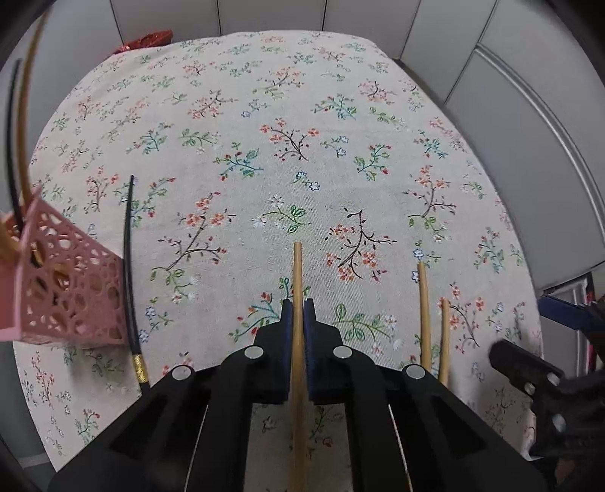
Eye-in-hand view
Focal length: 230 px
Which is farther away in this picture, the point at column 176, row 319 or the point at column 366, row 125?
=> the point at column 366, row 125
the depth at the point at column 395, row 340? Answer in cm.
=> around 13.8 cm
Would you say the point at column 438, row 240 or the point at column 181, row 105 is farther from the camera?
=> the point at column 181, row 105
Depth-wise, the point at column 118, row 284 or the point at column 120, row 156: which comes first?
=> the point at column 118, row 284
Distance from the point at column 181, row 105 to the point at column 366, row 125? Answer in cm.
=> around 20.6 cm
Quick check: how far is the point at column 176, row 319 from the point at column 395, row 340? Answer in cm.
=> around 14.6 cm
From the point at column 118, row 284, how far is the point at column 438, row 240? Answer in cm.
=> around 24.9 cm
